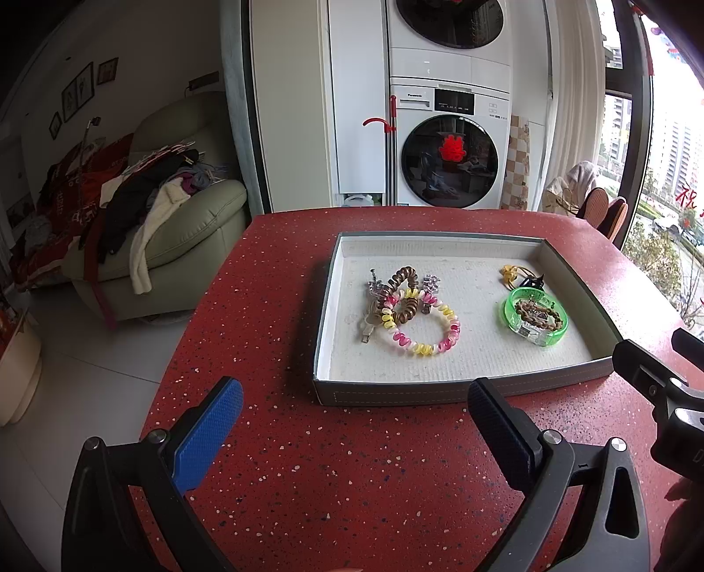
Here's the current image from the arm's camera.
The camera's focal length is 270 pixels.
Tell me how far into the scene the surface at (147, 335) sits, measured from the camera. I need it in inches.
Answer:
Depth: 39.1 inches.
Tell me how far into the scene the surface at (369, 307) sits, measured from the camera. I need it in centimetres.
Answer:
About 26.7 centimetres from the camera.
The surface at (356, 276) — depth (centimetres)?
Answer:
About 30.9 centimetres.
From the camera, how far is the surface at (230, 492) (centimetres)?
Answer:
Approximately 13.9 centimetres.
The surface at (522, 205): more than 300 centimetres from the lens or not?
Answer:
no
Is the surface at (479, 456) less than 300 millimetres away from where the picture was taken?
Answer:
yes
